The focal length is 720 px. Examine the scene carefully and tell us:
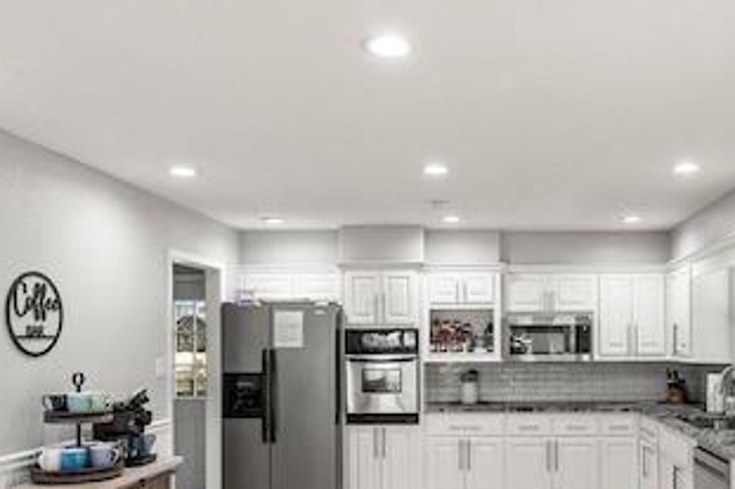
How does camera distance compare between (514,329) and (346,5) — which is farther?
(514,329)

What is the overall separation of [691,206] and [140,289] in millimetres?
3933

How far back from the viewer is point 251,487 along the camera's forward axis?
6.08 m

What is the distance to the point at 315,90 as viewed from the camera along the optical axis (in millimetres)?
3112

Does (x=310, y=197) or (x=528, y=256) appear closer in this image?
(x=310, y=197)

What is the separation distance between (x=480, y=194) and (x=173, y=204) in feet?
7.45

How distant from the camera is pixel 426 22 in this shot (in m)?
2.41

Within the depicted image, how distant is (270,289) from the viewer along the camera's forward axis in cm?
684

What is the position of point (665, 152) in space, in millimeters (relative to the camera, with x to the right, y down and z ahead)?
(1602, -501, 3771)

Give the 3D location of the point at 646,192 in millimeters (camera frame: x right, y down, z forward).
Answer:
(1907, -363, 4781)

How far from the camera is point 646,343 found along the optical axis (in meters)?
6.20

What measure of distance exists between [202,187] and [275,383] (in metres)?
1.87

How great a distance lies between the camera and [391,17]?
94.1 inches

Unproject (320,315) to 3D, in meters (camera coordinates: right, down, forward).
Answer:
(-0.37, 0.62, 6.28)

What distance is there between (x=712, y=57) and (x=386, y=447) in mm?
4522

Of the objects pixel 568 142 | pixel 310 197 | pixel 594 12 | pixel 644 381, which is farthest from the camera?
pixel 644 381

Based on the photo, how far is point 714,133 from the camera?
339 cm

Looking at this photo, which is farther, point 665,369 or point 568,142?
point 665,369

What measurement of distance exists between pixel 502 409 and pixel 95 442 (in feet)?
10.9

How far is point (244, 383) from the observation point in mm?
6241

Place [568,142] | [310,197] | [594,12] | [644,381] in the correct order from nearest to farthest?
[594,12] < [568,142] < [310,197] < [644,381]

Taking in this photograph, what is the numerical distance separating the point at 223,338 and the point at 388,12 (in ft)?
14.6

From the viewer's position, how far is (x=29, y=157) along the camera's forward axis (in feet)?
13.4
